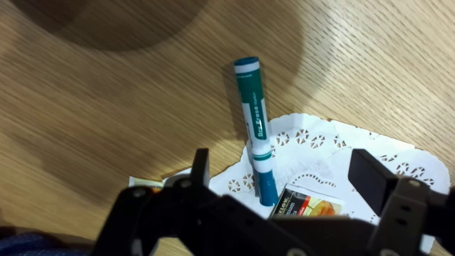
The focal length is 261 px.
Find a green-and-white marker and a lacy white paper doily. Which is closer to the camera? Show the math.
Green-and-white marker: pixel (258, 131), depth: about 21.2 cm
Lacy white paper doily: pixel (309, 154), depth: about 23.9 cm
Comparison: 21.2 < 23.9
Answer: green-and-white marker
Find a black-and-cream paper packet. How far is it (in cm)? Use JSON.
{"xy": [310, 202], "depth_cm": 25.8}
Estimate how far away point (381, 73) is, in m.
0.214
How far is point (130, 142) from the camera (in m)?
0.226
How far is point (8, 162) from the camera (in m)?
0.227
